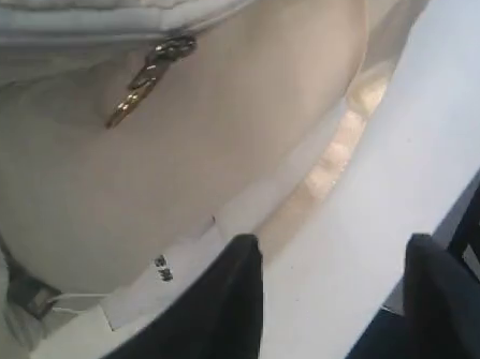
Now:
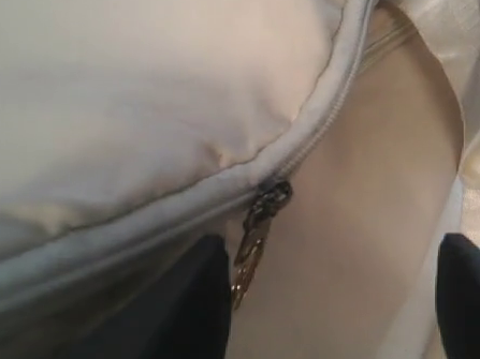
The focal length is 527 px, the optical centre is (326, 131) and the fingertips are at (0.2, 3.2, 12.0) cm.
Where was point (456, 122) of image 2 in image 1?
[359, 49]
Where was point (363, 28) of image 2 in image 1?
out of view
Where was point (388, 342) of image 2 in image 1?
[235, 203]
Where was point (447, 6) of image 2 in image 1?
out of view
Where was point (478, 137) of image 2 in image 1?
[373, 70]
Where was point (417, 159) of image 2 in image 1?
[316, 67]
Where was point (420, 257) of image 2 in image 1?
[290, 145]
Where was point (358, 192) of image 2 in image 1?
[256, 74]
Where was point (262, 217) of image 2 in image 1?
[162, 58]
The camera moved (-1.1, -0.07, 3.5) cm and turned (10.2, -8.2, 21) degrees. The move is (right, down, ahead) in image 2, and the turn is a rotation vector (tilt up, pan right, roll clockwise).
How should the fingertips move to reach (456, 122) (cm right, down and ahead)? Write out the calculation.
Match in image 1: (359, 49)
Lens distortion: small
With the camera's turn undone = (359, 49) rotated by (-10.2, 8.2, -21) degrees = (419, 121)
Shift in x = 419 − 456 = -37 px
Pixels from centre = 419 − 326 = 93 px
Depth = (focal length × move right − pixels from centre × move ahead) ÷ shift = (527 × (-1.1) − 93 × 3.5) ÷ (-37) = (-579.7 − 325.5) ÷ (-37) = -905.2 ÷ (-37) = 24.5 cm
Right of the camera = (x − centre x) × depth ÷ focal length = (456 − 326) × 24.5 ÷ 527 = 6.0 cm
Down from the camera = (y − centre y) × depth ÷ focal length = (122 − 131) × 24.5 ÷ 527 = -0.4 cm
From the fingertips = (right, down, depth) − fingertips = (6.0, -0.4, 24.5) − (0.2, 3.2, 12.0) = (5.8, -3.6, 12.5) cm
Would the fingertips close on that exact spot? no
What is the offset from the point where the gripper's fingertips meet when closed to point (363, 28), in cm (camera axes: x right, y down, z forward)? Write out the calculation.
Match in image 1: out of view, so can't triangulate
Depth ≈ 16.5 cm
Right of the camera = (x − centre x) × depth ÷ focal length = (363 − 326) × 16.5 ÷ 527 = 1.2 cm
Down from the camera = (y − centre y) × depth ÷ focal length = (28 − 131) × 16.5 ÷ 527 = -3.2 cm
From the fingertips = (right, down, depth) − fingertips = (1.2, -3.2, 16.5) − (0.2, 3.2, 12.0) = (1.0, -6.4, 4.5) cm
Would the fingertips close on that exact spot? no
